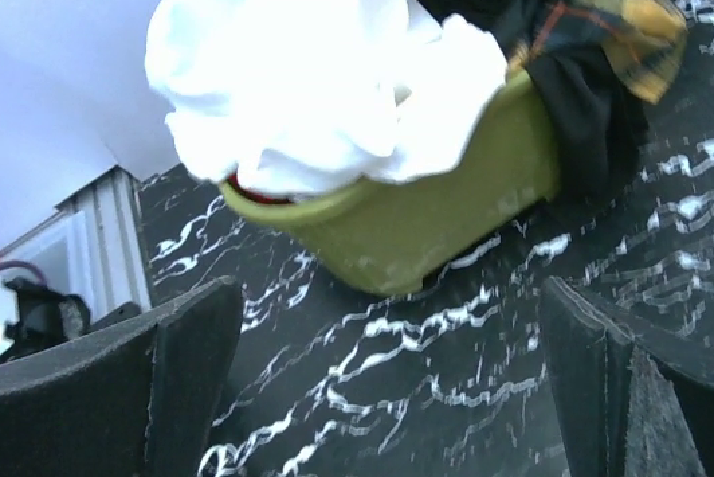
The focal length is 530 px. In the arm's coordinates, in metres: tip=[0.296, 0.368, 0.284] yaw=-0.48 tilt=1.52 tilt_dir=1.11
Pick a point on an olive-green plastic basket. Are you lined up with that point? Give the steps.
Olive-green plastic basket: at (383, 235)
Where the gripper would land if lowered vertically: (526, 471)
Gap right in the image ~ -0.063 m
Gap up in the image ~ 0.131 m
Image right, in the arm's axes = (cos(yaw), sin(yaw)) = (cos(-0.48), sin(-0.48)) = (0.887, -0.462)
Image up, in the arm's axes = (-sin(yaw), cos(yaw)) = (0.462, 0.887)
Move = gap right * image right + gap up * image up = -0.063 * (0.887, -0.462) + 0.131 * (0.462, 0.887) = (0.005, 0.145) m
New position = tip + move = (0.296, 0.368) + (0.005, 0.145) = (0.301, 0.513) m
Length of the move = sqrt(0.005**2 + 0.145**2) = 0.145 m
Lined up (within 0.02 m)? 0.145 >= 0.02, so no
